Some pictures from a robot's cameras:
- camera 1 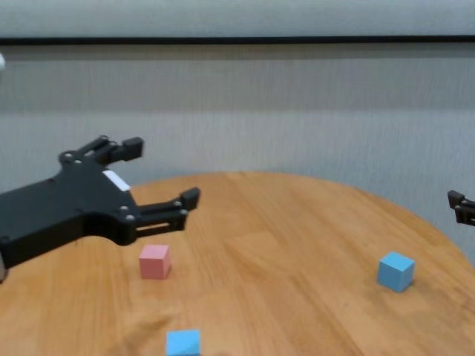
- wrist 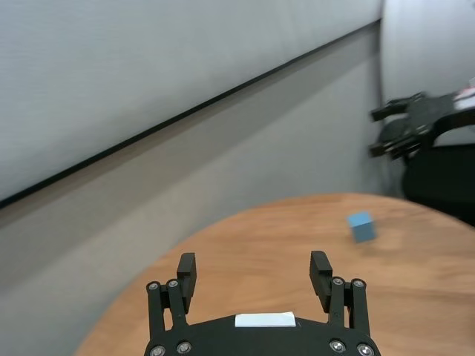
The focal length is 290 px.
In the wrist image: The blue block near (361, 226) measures 3cm across.
